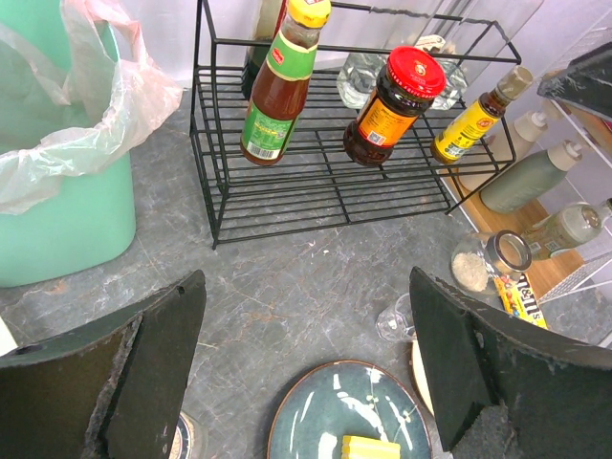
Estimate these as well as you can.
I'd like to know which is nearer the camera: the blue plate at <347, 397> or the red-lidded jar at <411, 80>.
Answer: The red-lidded jar.
